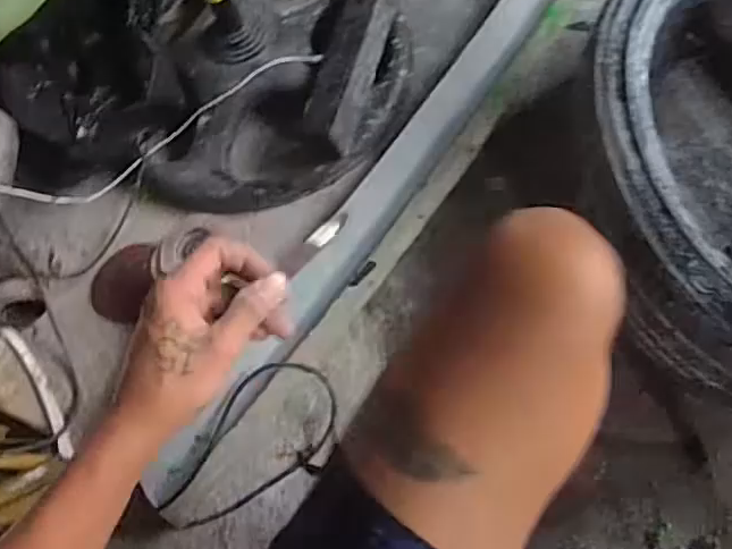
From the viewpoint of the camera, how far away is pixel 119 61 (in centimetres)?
88.6

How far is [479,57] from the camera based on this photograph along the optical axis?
916mm

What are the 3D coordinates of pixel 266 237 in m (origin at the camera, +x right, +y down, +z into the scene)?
(-0.136, -0.051, 0.948)

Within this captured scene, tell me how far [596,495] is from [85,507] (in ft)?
2.035

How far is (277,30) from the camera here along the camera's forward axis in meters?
0.979

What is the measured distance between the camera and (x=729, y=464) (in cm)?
76.5

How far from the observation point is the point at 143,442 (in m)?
0.385

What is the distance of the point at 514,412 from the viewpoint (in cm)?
39.3

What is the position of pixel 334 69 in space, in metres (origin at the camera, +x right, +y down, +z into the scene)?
(-0.038, -0.278, 0.923)

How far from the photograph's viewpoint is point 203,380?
400 millimetres

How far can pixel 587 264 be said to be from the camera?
1.305 feet

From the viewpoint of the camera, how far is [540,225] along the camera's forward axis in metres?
0.394

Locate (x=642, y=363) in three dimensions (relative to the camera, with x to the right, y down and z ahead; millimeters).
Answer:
(343, 111, 809)
